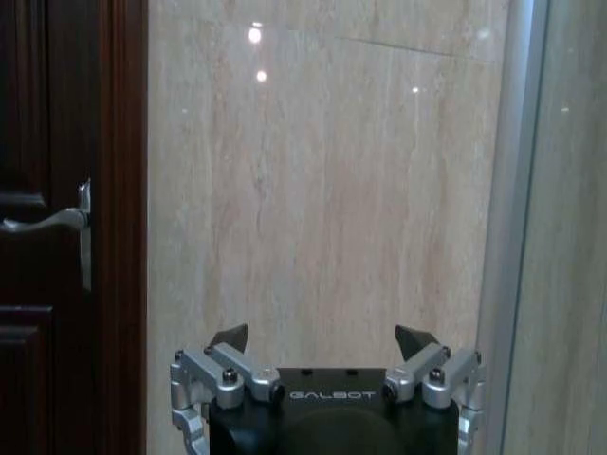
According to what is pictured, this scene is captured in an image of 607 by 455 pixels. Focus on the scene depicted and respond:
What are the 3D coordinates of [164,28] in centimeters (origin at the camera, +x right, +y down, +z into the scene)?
(-18.5, -20.0, 39.5)

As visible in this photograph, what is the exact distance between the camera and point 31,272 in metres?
0.484

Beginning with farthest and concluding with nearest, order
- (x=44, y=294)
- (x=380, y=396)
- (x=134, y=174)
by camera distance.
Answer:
(x=44, y=294), (x=134, y=174), (x=380, y=396)

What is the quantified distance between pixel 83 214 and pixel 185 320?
0.203m

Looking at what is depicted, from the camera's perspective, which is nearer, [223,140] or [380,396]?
[380,396]

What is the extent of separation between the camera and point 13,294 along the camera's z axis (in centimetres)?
48.7

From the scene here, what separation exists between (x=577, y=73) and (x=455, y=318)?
1.020 feet

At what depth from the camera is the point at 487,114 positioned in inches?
17.67

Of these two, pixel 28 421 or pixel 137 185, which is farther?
pixel 28 421

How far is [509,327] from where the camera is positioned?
1.589 ft

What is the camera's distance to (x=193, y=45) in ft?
1.310

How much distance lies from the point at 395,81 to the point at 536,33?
0.715 feet

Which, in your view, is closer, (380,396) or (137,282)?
(380,396)

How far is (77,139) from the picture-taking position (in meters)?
0.478

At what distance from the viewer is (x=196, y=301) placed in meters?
0.432

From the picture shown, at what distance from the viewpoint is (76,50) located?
18.58 inches

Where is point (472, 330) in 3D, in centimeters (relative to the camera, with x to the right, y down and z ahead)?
(26.1, 11.4, 48.3)

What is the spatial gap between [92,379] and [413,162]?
0.590m

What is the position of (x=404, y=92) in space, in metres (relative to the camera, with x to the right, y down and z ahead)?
(0.138, -0.151, 0.434)

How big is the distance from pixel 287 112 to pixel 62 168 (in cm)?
36.7

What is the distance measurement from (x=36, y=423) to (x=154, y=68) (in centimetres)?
48.8

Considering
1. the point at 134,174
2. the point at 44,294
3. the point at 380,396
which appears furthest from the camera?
the point at 44,294

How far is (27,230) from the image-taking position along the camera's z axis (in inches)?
18.74
